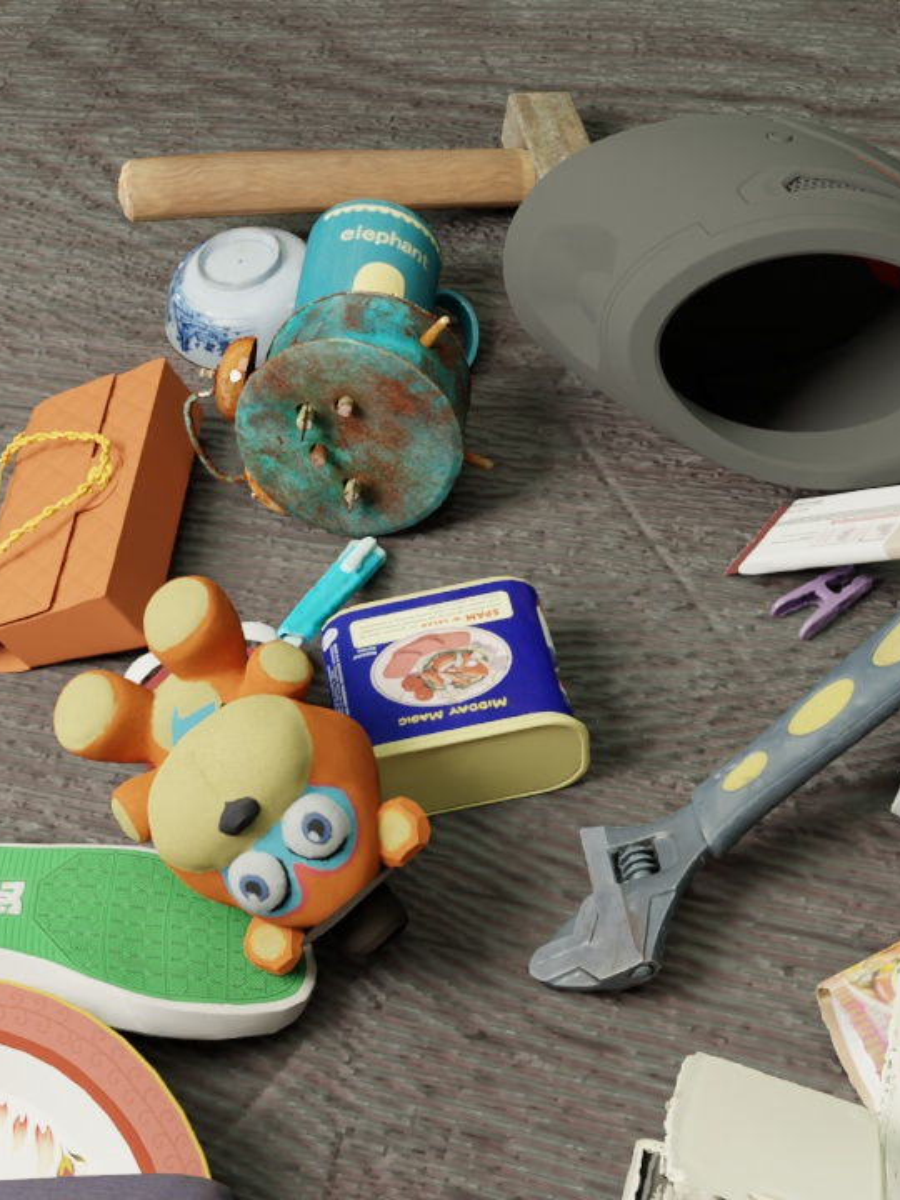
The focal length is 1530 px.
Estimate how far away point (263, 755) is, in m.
0.61
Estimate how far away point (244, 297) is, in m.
0.93
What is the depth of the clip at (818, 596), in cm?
75.4
